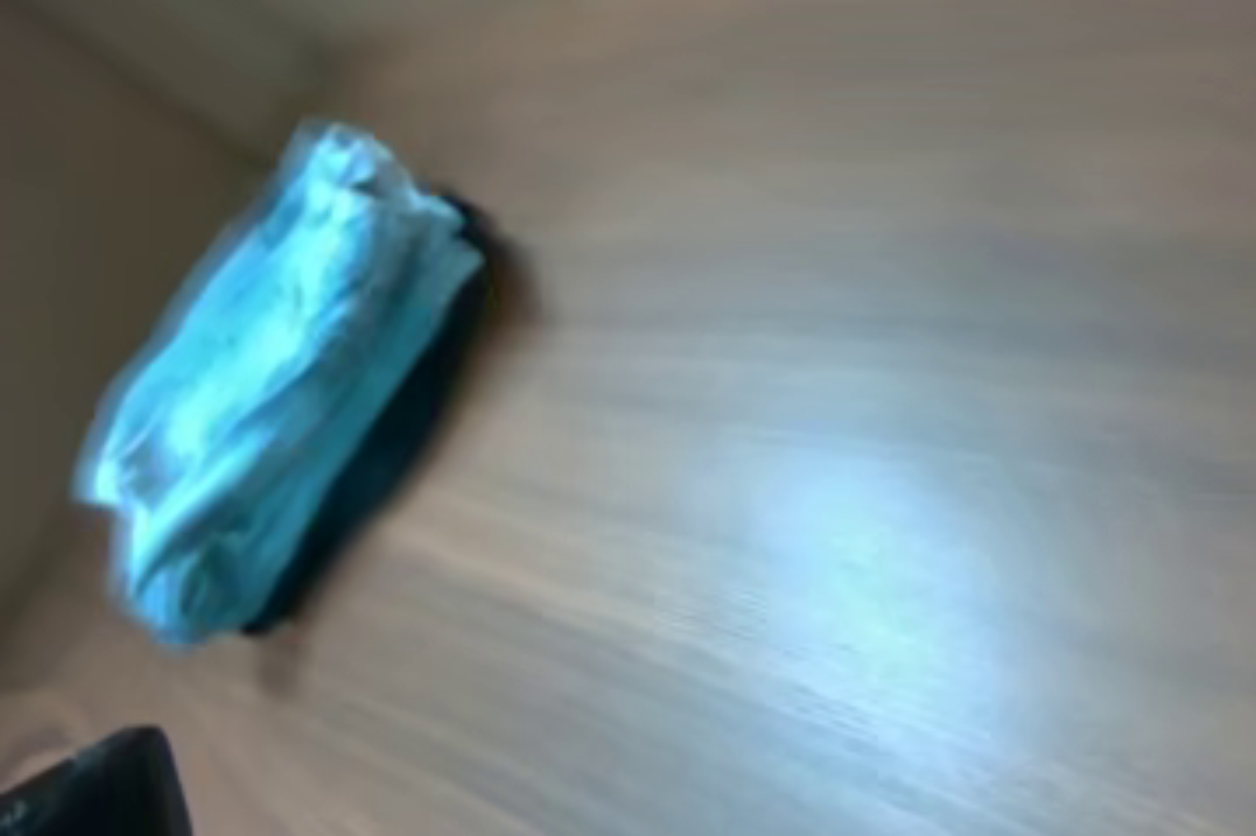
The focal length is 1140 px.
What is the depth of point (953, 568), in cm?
39.9
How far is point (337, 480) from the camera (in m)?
0.636
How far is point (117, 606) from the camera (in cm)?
76.5
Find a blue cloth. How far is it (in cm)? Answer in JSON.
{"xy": [302, 320], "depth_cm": 59.5}
